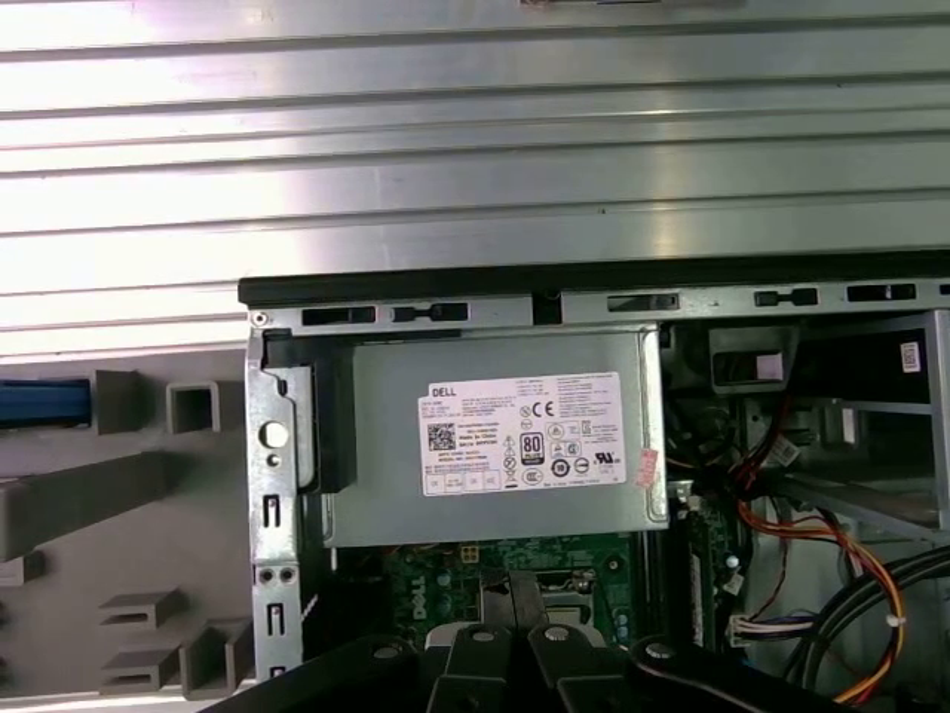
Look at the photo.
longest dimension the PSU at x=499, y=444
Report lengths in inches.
4.6 inches, roughly.
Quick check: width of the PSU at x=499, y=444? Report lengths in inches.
Something like 3.0 inches.
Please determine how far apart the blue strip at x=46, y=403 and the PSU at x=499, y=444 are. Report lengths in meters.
That's roughly 0.246 meters.
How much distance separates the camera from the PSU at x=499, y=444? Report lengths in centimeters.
About 22.3 centimeters from the camera.
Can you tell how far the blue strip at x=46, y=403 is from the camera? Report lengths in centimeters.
Roughly 30.2 centimeters from the viewpoint.
